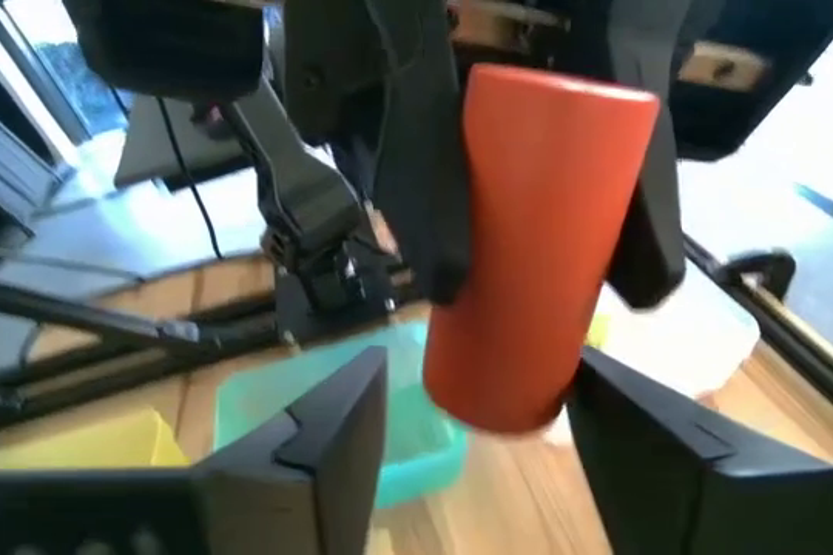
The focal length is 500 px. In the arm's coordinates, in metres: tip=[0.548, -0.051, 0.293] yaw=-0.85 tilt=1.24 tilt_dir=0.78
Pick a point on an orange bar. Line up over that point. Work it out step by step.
Orange bar: at (557, 130)
Going straight down, the gripper lands at: (479, 363)
Offset right in the image ~ 0.015 m
Offset up in the image ~ -0.006 m, ignoring height (the point only appears above the landing spot because of the viewpoint)
Image right, in the arm's axes = (cos(yaw), sin(yaw)) = (cos(-0.85), sin(-0.85)) = (0.660, -0.751)
Image up, in the arm's axes = (-sin(yaw), cos(yaw)) = (0.751, 0.660)
Move = offset right * image right + offset up * image up = 0.015 * (0.660, -0.751) + (-0.006) * (0.751, 0.660) = (0.005, -0.015) m
Target = tip + move = (0.548, -0.051) + (0.005, -0.015) = (0.553, -0.066) m
Distance to move = sqrt(0.005**2 + (-0.015)**2) = 0.016 m
Lined up to begin with (within 0.02 m)? 0.016 < 0.02, so yes
